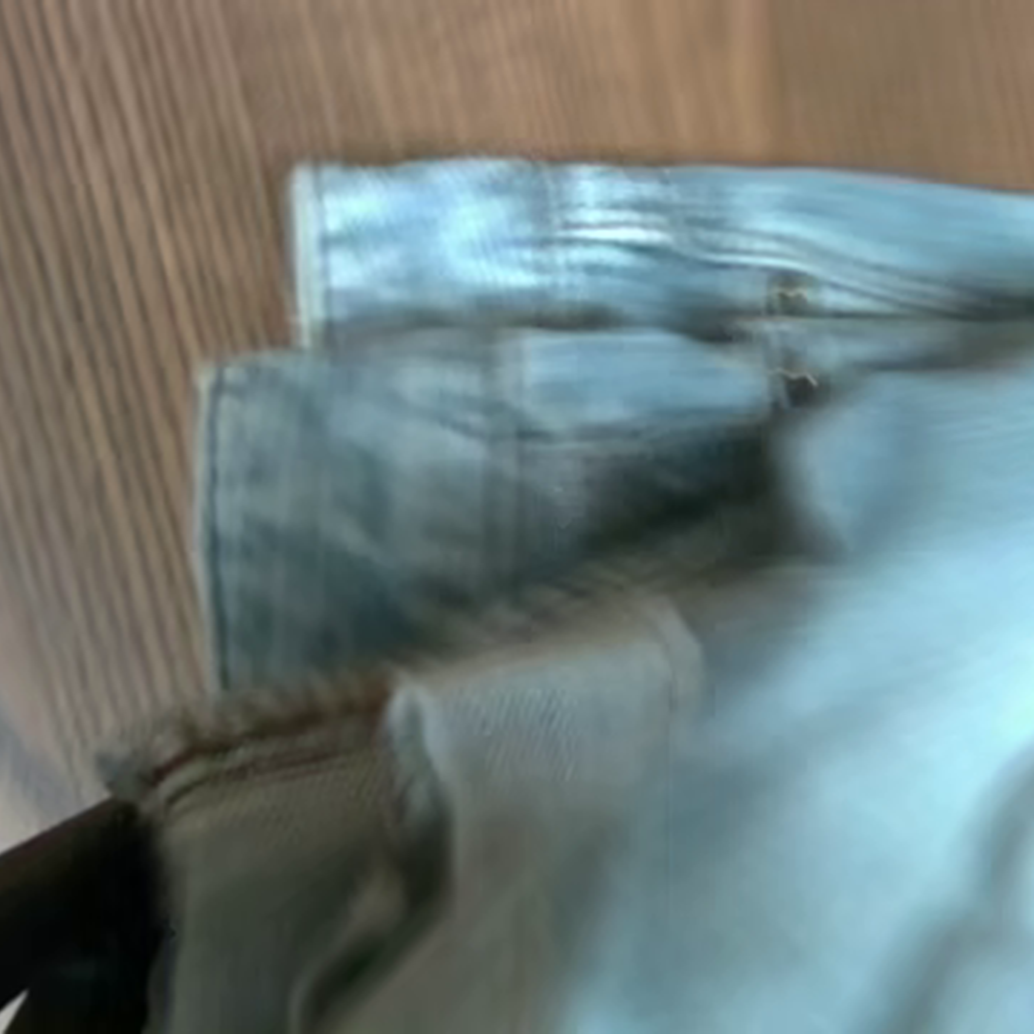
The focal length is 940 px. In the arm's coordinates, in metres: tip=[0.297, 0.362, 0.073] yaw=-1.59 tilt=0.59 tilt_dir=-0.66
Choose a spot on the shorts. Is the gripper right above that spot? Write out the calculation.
Shorts: at (854, 489)
Spot straight below the gripper: (448, 700)
Offset right in the image ≈ 0.080 m
Offset up in the image ≈ 0.041 m
Image right, in the arm's axes = (cos(yaw), sin(yaw)) = (cos(-1.59), sin(-1.59)) = (-0.019, -1.000)
Image up, in the arm's axes = (-sin(yaw), cos(yaw)) = (1.000, -0.019)
Move = offset right × image right + offset up × image up = 0.080 × (-0.019, -1.000) + 0.041 × (1.000, -0.019) = (0.039, -0.081) m
Target = tip + move = (0.297, 0.362) + (0.039, -0.081) = (0.336, 0.281) m
Distance to move = √(0.039² + (-0.081)²) = 0.090 m
Lined up (within 0.02 m)? 0.090 ≥ 0.02, so no
